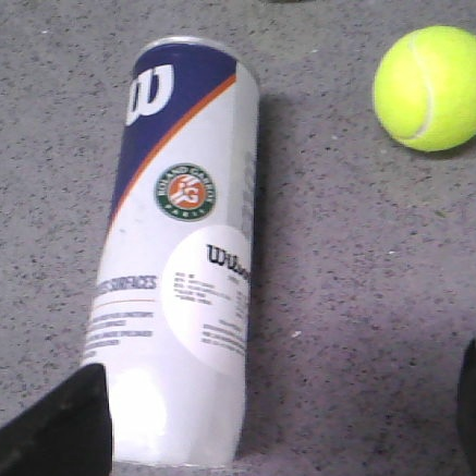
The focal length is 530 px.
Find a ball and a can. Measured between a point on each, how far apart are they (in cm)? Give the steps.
Ball: pixel (435, 86), depth ≈ 26.0 cm
Can: pixel (182, 251), depth ≈ 22.4 cm
Offset in the image plane ≈ 14.1 cm
Depth offset = 26.0 − 22.4 = 3.6 cm
Total distance = √(offset in the image plane² + depth offset²) = √(14.1² + 3.6²) = 14.6 cm
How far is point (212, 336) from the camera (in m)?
0.218
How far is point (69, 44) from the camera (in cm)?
37.6
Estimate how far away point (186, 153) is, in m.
0.242
